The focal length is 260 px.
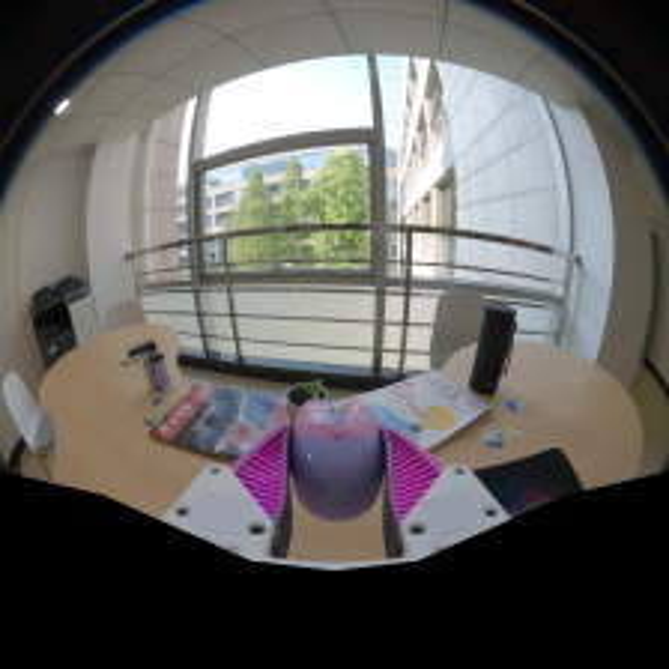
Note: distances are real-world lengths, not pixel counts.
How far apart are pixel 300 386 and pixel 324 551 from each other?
0.948ft

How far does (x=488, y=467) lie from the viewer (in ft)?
1.14

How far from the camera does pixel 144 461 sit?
35.0 centimetres

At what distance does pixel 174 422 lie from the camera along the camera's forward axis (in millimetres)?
462

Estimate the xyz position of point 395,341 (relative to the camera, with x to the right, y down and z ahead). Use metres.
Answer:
(0.423, 0.058, 1.791)

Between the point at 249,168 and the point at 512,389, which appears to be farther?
the point at 249,168

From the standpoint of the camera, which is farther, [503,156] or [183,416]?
[503,156]

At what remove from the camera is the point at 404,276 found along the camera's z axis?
5.174 ft

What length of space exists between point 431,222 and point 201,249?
1.80 metres

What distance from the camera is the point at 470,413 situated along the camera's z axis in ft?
1.56

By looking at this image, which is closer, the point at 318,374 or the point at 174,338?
the point at 174,338

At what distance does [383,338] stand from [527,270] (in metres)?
1.21

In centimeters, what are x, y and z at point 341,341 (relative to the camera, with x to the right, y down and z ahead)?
(5.0, 6.0, 187.6)

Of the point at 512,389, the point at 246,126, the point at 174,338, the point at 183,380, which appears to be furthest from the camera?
the point at 246,126

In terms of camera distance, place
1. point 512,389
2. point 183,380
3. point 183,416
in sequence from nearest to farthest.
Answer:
point 183,416, point 512,389, point 183,380

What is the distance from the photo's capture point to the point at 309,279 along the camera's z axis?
179.7cm

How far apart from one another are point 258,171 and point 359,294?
1.20 meters

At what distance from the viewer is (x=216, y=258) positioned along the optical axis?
1.90 metres

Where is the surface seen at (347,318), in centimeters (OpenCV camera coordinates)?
(9.0, -10.7, 180.5)

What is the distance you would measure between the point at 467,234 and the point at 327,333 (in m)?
1.17

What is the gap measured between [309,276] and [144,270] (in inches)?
70.83

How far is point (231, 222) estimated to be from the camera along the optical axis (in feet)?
5.85

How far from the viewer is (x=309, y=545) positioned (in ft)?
0.83
